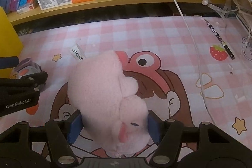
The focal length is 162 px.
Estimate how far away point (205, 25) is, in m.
0.298
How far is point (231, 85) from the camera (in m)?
0.202
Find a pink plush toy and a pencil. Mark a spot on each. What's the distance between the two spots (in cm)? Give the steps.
Pink plush toy: at (105, 86), depth ≈ 13.6 cm
Pencil: at (219, 37), depth ≈ 26.4 cm
Difference across the image ≈ 23.4 cm
Depth difference = 26.4 − 13.6 = 12.8 cm
Total distance = √(difference across the image² + depth difference²) = √(23.4² + 12.8²) = 26.7 cm
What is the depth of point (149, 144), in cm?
16.9
